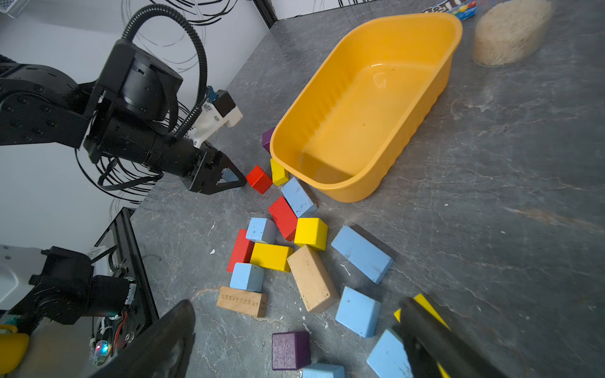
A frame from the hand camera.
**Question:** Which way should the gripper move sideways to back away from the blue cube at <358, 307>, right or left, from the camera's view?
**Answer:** Left.

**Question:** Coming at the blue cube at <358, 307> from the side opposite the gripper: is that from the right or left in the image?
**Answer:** Right.

